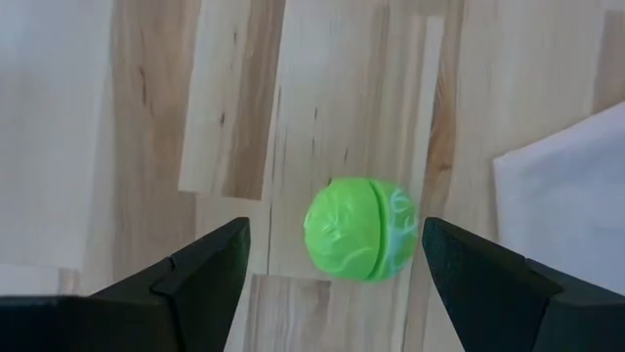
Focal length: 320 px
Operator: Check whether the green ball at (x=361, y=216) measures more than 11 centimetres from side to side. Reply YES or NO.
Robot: NO.
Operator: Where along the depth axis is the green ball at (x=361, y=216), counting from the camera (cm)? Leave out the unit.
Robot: 13.7
